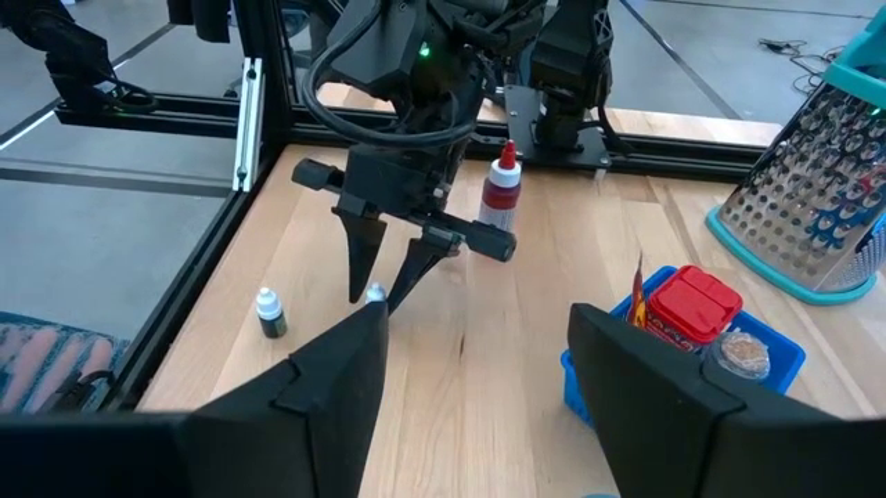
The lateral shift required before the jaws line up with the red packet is 5 in to the right.
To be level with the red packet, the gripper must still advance 7 in.
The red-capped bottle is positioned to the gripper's right.
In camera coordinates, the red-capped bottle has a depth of 16 in.
